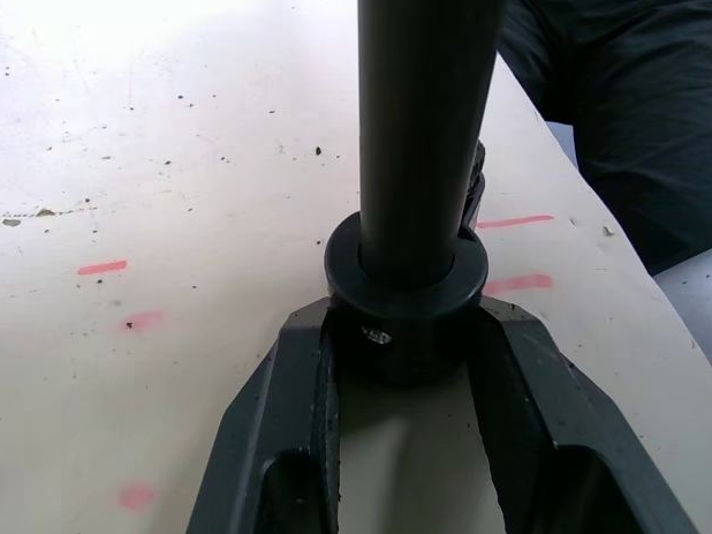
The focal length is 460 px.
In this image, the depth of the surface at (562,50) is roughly 52 cm.
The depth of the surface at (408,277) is 8 cm.
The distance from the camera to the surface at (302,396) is 6 cm.
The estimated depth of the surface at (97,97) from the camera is 17 cm.
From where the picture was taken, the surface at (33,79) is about 18 cm away.
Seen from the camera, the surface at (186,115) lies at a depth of 16 cm.
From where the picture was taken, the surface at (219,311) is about 11 cm away.
